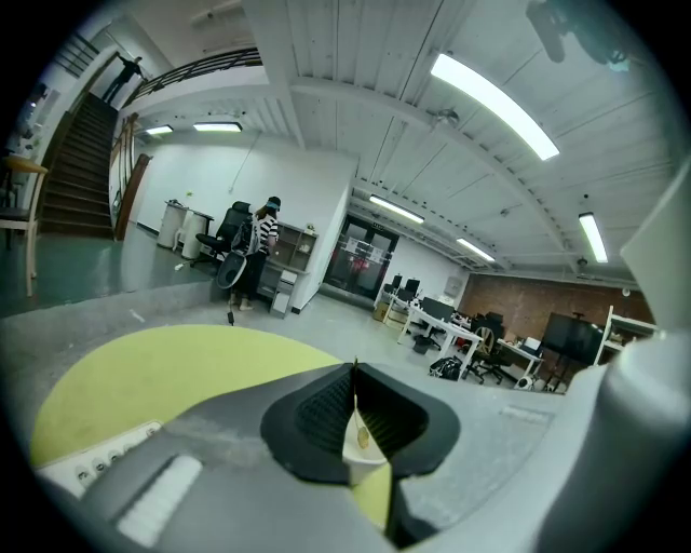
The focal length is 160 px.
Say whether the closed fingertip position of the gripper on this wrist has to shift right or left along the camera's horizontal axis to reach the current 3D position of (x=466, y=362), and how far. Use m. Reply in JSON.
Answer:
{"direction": "right", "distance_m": 1.480}

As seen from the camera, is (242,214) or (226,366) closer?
(226,366)

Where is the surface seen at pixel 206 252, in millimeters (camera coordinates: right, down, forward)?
(-2145, -402, 1997)

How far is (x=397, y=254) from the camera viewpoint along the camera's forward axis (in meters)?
4.114

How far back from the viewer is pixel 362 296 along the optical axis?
431.7 cm

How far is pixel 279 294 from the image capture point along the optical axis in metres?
2.015

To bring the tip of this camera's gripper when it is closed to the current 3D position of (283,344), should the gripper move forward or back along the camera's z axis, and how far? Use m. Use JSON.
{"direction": "forward", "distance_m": 0.273}

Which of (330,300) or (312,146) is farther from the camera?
(330,300)

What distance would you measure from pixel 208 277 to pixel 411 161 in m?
3.056

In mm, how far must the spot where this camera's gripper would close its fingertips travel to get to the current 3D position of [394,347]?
2724

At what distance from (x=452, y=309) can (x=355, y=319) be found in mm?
1888

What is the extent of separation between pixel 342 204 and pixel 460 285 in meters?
4.013

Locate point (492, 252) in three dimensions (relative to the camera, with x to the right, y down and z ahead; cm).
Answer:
(339.5, -62.5, 306.7)

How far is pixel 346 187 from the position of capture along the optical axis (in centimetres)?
236.3

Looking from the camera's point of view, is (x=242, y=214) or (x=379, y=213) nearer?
(x=242, y=214)

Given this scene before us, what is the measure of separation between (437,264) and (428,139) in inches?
132.58

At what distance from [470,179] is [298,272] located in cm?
271.1

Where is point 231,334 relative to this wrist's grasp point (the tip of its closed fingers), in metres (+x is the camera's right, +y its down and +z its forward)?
(-0.284, 0.079, 0.217)

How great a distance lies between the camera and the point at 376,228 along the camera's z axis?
4222 mm

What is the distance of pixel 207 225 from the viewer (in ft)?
6.097

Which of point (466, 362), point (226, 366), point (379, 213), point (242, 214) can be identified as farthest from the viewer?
point (379, 213)

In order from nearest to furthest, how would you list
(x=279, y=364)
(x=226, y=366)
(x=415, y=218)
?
(x=226, y=366) < (x=279, y=364) < (x=415, y=218)

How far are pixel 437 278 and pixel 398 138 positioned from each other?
361.9 centimetres

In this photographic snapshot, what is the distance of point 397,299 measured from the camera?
11.027ft

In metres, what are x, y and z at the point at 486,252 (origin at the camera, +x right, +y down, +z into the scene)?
(2.906, -0.560, 2.809)

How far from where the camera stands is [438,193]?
92.63 inches

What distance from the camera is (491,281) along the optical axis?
143.14 inches
